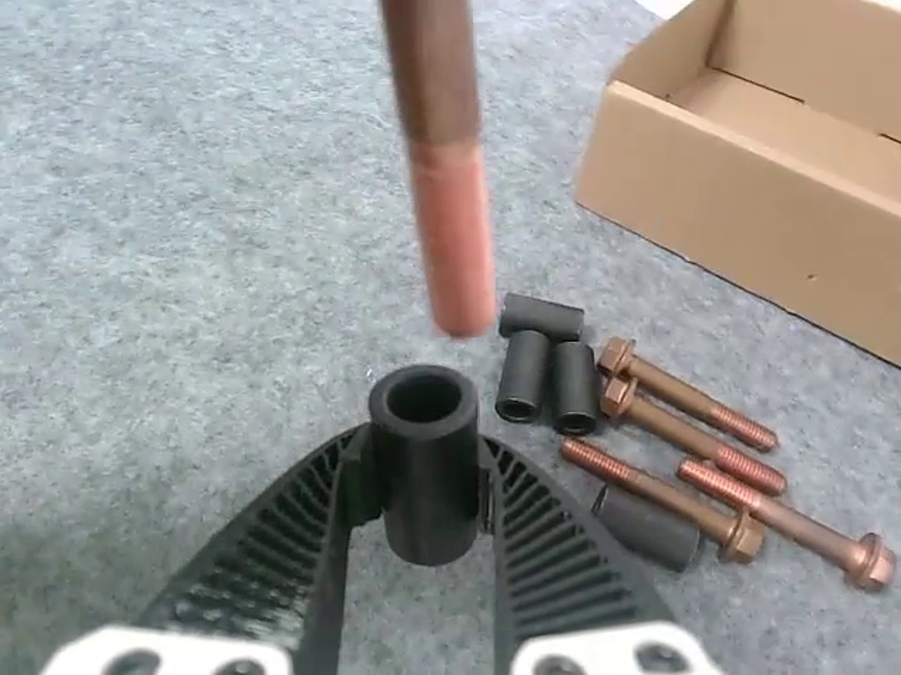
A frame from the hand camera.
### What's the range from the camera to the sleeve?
around 11.8 cm

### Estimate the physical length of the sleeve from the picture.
around 4.2 cm

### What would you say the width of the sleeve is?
around 1.8 cm

